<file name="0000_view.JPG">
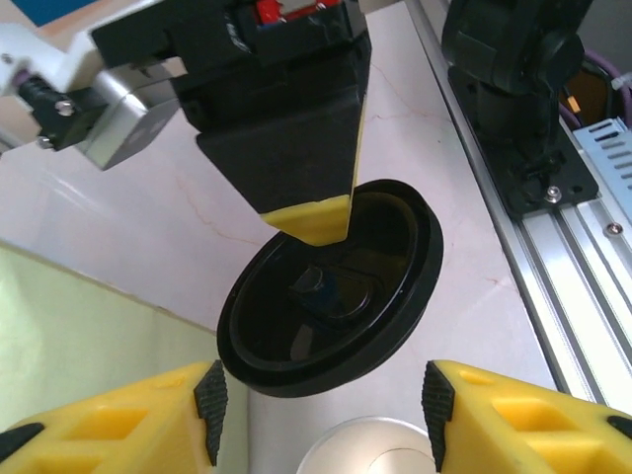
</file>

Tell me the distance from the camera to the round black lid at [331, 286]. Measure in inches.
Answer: 6.2
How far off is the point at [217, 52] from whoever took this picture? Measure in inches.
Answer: 3.8
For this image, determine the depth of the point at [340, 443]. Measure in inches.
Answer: 7.9
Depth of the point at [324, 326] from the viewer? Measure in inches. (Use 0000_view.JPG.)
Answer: 6.0
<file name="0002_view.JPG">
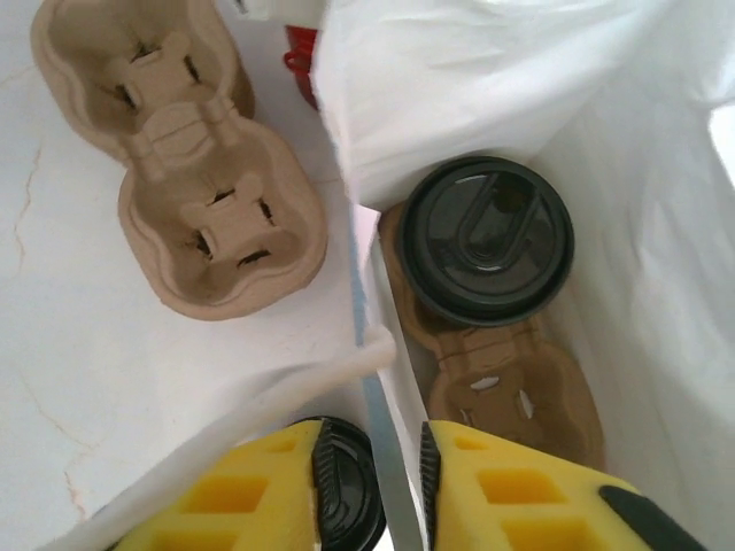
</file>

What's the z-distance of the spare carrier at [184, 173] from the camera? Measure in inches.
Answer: 10.4
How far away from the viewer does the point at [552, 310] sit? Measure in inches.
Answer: 11.7
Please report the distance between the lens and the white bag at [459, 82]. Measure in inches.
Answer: 6.0
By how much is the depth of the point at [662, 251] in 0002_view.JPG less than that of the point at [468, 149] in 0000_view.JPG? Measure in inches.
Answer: 7.8
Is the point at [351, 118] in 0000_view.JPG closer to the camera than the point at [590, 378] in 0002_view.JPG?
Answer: Yep.
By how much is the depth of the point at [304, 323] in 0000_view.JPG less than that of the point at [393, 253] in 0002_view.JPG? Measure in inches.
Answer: 4.7
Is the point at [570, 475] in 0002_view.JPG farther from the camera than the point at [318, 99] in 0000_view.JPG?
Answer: Nope.
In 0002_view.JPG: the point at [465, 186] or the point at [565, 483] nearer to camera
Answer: point at [565, 483]
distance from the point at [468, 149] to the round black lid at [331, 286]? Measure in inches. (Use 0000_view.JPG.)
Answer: 11.0
